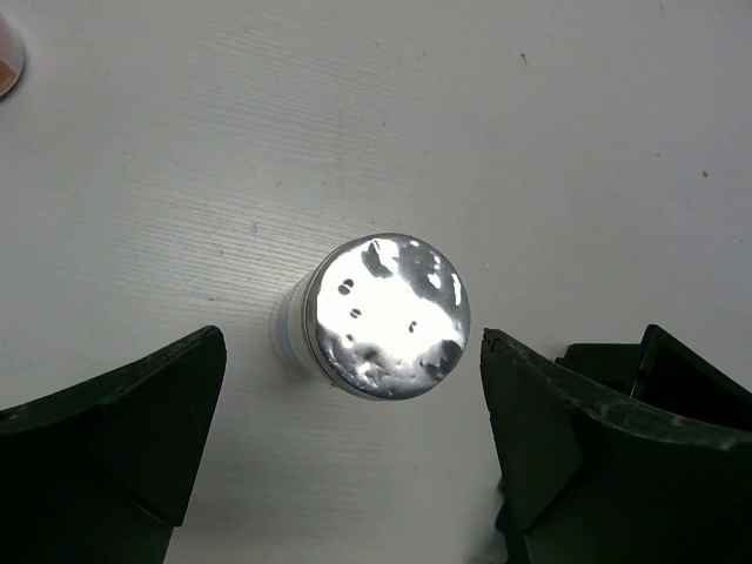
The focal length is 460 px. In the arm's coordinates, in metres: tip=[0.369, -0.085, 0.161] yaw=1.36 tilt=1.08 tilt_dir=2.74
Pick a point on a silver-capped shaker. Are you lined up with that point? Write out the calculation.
Silver-capped shaker: pixel (388, 317)
Where the gripper would land if lowered vertically: (350, 338)
Error right in the picture ≈ 0.013 m
Error up in the picture ≈ 0.007 m
Picture right, in the arm's axes = (cos(yaw), sin(yaw)) = (cos(1.36), sin(1.36)) = (0.209, 0.978)
Picture up, in the arm's axes = (-sin(yaw), cos(yaw)) = (-0.978, 0.209)
Move = error right × picture right + error up × picture up = 0.013 × (0.209, 0.978) + 0.007 × (-0.978, 0.209) = (-0.004, 0.014) m
Target = tip + move = (0.369, -0.085) + (-0.004, 0.014) = (0.365, -0.071) m
Distance to move = √((-0.004)² + 0.014²) = 0.015 m
Lined up (within 0.02 m)? 0.015 < 0.02, so yes
